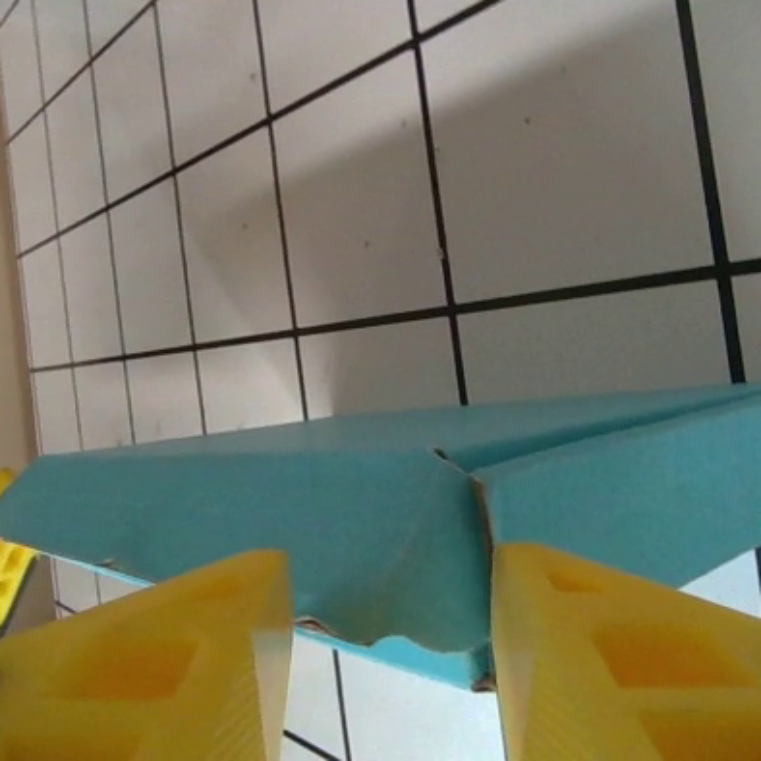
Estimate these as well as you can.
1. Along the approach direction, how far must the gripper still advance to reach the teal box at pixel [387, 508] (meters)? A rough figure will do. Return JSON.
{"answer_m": 0.02}
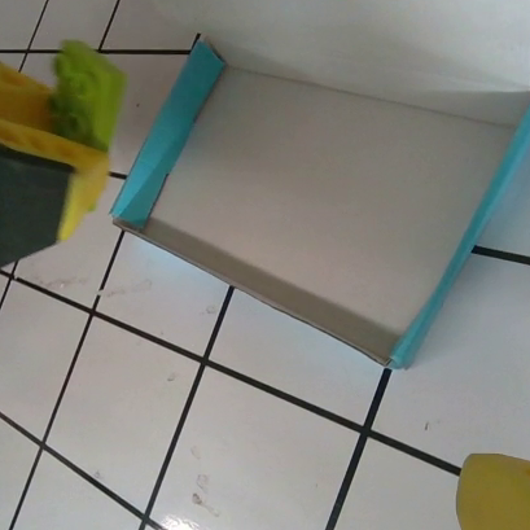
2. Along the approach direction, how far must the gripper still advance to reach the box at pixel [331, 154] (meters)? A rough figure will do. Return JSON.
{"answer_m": 0.23}
